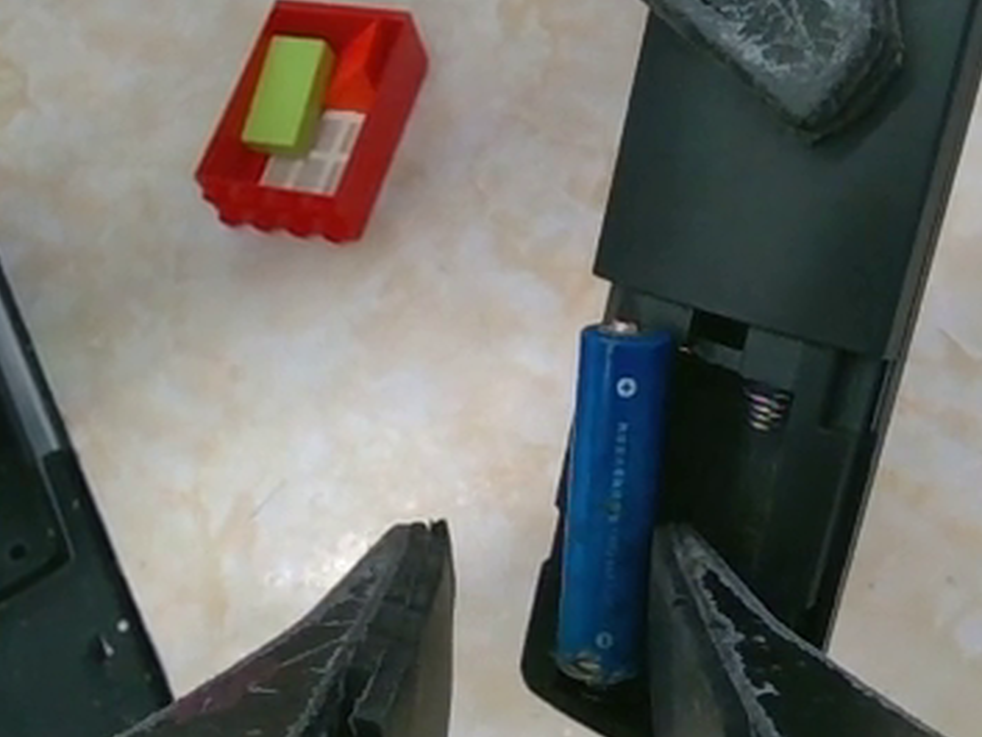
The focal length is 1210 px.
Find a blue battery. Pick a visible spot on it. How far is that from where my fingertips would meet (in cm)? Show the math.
Where the fingertips would meet: at (544, 550), depth ≈ 14.9 cm
Blue battery: at (621, 354), depth ≈ 13.6 cm
Ahead = object depth - fingertip depth = 13.6 - 14.9 = -1.3 cm
Right of the fingertips ≈ 0.9 cm
Down from the fingertips ≈ -2.4 cm
Straight-line distance = √(ahead² + right² + down²) = √((-1.3)² + 0.9² + (-2.4)²) = 2.9 cm
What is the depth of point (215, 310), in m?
0.495
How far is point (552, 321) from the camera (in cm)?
46.9
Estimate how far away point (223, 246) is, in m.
0.508
